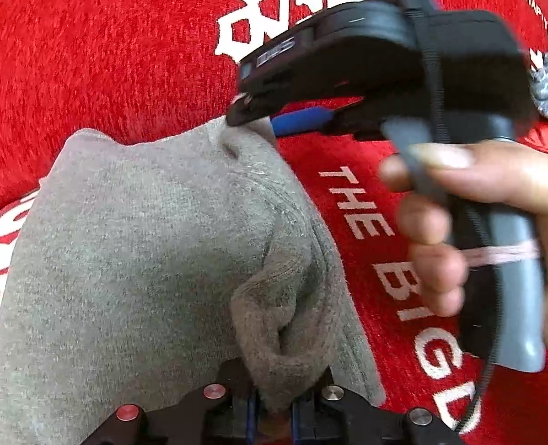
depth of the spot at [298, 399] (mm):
74
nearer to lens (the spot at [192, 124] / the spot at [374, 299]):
spot at [374, 299]
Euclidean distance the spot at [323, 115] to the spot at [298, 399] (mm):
170
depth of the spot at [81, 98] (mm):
229
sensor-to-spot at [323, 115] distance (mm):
182
